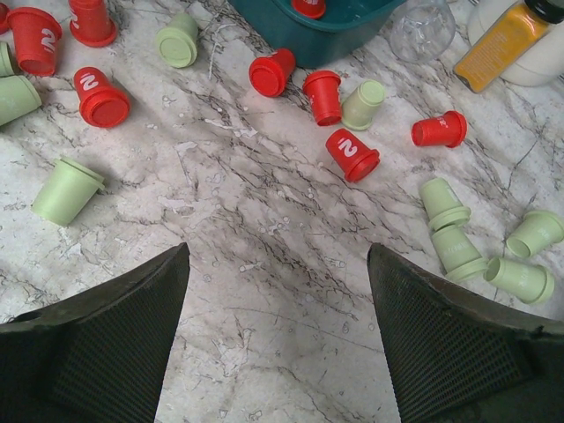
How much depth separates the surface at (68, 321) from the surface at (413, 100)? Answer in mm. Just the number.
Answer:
300
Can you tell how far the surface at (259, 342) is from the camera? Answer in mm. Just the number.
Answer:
252
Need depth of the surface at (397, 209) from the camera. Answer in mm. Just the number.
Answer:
319
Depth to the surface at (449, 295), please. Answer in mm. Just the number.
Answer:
89
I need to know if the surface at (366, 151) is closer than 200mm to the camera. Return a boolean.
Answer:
False
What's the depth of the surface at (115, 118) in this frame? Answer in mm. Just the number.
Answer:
274
